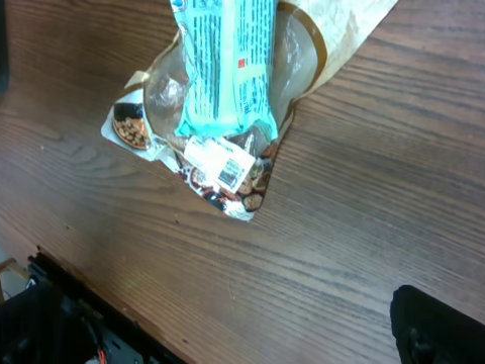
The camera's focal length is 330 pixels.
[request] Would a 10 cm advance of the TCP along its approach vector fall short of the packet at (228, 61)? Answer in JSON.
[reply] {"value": true}
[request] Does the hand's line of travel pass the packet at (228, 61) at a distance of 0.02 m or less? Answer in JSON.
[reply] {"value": false}
